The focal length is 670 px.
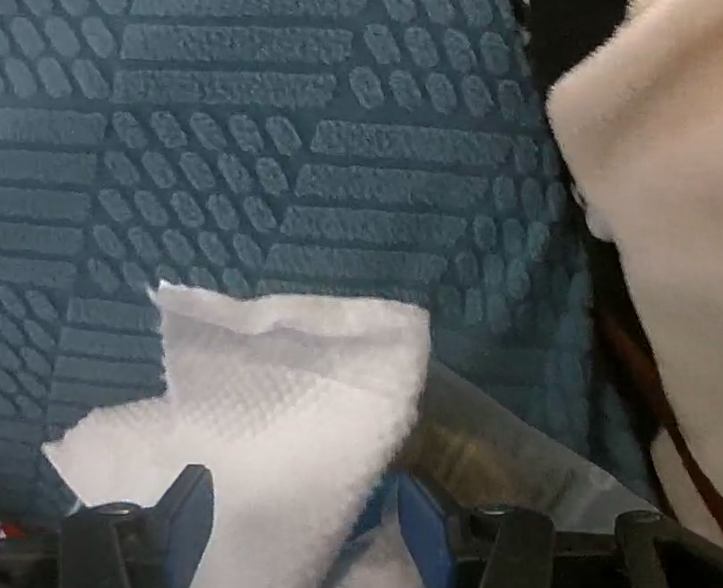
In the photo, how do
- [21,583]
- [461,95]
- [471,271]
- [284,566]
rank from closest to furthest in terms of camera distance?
[21,583], [284,566], [461,95], [471,271]

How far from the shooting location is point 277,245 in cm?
20.1

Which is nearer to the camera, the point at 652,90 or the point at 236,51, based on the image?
the point at 652,90

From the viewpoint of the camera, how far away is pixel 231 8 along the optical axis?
16.2cm

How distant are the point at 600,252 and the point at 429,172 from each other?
0.061m

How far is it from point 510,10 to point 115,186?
0.126 meters

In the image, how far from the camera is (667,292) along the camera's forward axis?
0.142 meters

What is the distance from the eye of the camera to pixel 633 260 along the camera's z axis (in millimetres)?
154

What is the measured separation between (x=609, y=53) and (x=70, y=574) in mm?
135

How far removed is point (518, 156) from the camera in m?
0.192

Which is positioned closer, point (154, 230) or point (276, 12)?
point (276, 12)

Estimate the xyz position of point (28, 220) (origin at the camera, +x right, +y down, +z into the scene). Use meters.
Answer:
(-0.103, -0.024, 0.187)

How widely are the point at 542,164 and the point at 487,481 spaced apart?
98 mm

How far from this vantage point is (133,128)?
0.578 feet

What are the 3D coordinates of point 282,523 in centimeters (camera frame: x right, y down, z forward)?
(-2.0, 6.0, 16.3)

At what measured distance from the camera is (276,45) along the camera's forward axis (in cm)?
16.9

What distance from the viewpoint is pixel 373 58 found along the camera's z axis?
17.4cm

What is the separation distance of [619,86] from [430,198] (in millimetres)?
79

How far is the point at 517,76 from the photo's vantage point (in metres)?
0.180

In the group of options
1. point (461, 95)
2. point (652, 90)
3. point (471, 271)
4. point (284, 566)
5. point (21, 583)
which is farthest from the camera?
point (471, 271)

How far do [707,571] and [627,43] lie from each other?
0.324ft

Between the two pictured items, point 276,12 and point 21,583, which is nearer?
point 21,583

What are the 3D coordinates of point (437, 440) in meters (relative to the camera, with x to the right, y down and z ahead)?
(0.024, 0.046, 0.204)
